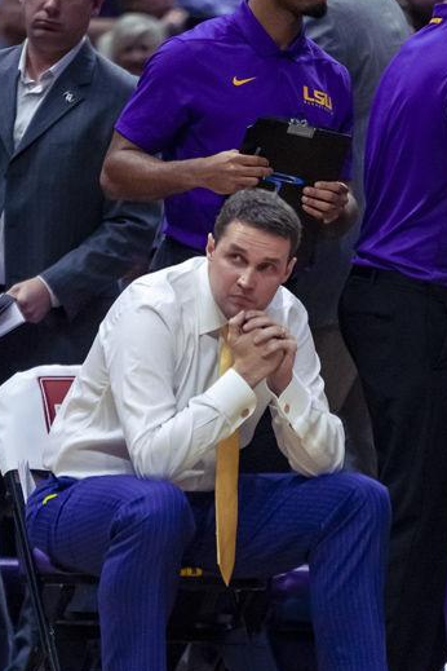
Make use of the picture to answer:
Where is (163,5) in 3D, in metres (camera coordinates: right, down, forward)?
(-0.22, -1.22, 16.71)

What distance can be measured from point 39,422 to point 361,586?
1.06m

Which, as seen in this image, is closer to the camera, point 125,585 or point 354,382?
point 125,585

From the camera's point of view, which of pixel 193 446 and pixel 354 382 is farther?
pixel 354 382

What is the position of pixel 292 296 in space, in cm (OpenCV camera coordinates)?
(16, -9, 1041)

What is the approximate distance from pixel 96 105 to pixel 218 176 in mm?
1503

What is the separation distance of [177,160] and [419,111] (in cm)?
83

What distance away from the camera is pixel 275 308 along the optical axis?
33.6ft

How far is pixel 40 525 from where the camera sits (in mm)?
10159

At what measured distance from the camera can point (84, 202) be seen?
38.5ft

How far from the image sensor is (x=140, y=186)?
10.7 m

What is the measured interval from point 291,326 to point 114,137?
0.93 metres

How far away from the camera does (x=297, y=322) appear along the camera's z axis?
10.3m

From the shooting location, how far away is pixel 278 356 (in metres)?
9.81

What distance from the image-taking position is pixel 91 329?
11.8m

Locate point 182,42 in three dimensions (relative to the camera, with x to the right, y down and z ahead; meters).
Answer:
(-0.10, -0.70, 10.75)

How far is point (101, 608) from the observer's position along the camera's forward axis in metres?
9.68

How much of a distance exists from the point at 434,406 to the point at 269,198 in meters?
0.68

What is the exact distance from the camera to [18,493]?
10.3 metres

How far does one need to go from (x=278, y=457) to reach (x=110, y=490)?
1.05m
